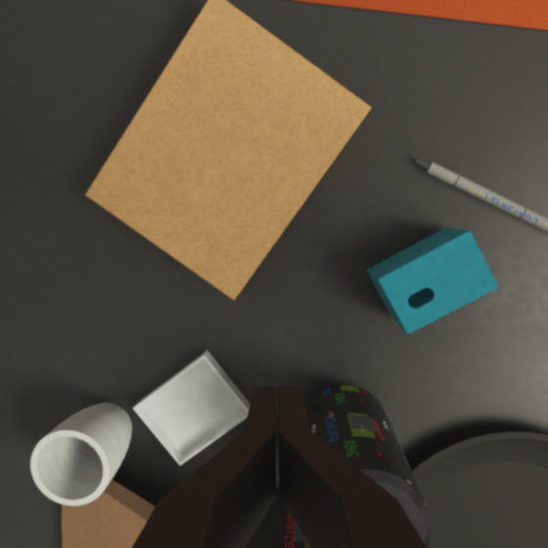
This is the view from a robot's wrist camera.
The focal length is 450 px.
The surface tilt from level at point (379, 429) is 90°.
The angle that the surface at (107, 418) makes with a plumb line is 5°.
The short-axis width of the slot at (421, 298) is 10 millimeters.
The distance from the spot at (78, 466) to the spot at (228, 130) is 267 millimeters.
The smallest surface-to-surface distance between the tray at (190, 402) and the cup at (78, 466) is 10 millimeters.
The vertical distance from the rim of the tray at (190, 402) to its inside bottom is 10 millimeters.
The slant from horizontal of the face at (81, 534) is 33°.
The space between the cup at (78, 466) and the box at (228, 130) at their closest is 125 millimeters.
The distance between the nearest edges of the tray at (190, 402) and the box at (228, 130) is 52 millimeters.
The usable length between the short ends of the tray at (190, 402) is 67 millimeters.
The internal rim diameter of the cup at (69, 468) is 46 millimeters.
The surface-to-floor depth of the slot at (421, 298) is 13 millimeters.
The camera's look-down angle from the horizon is 82°.
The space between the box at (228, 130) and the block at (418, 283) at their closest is 66 millimeters.
